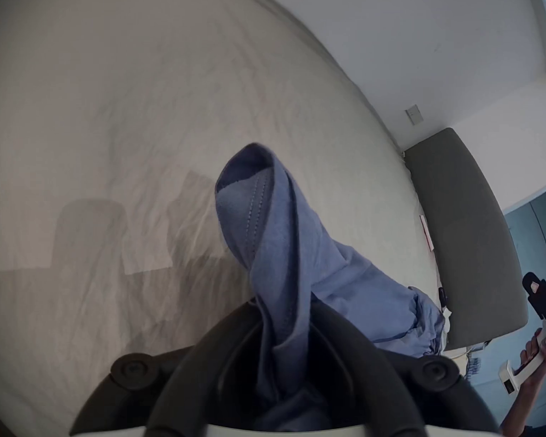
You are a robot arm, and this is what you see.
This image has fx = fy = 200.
<question>Which one is closer to the lens, the spot at pixel <445, 185> or the spot at pixel <315, 114>, in this image?</question>
<answer>The spot at pixel <315, 114>, by the look of it.</answer>
<question>i need the depth for the spot at pixel <366, 125>
Round it.</question>
<answer>Looks like 71 cm.</answer>
<question>What's the z-distance of the spot at pixel <293, 172> from the camera? Round it.</question>
<answer>Depth: 25 cm.</answer>
<question>Checking: how far is the spot at pixel <403, 120> from my camera right now? Round it.</question>
<answer>Around 118 cm.</answer>
<question>how far away is the spot at pixel <216, 98> from the camera in this shot
Round it.</question>
<answer>The spot at pixel <216, 98> sits about 20 cm away.</answer>
